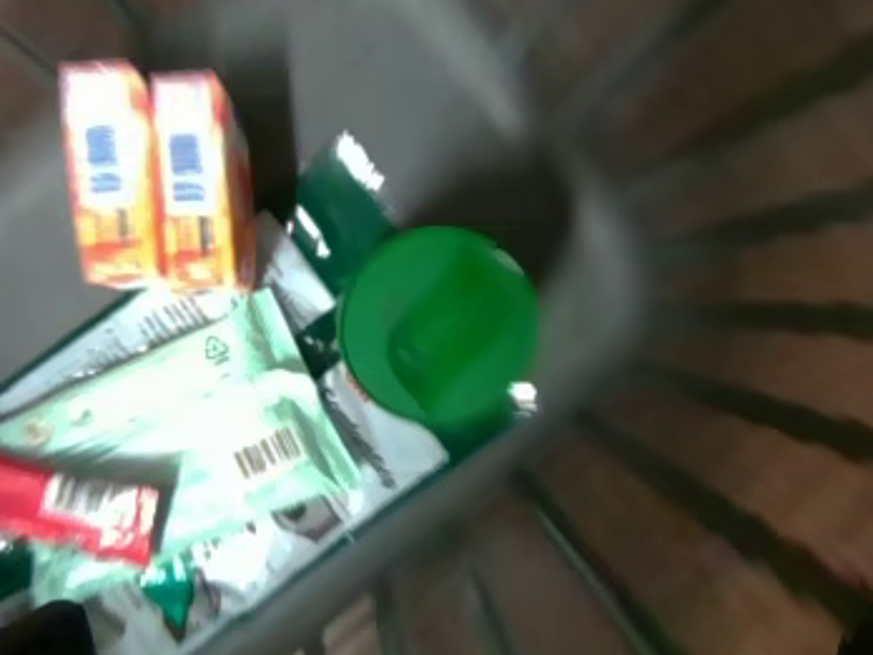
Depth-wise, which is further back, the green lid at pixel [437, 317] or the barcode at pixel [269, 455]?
Farther: the barcode
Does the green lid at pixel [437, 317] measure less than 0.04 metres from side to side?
no
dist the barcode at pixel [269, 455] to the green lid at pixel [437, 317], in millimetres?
Roughly 100 millimetres.
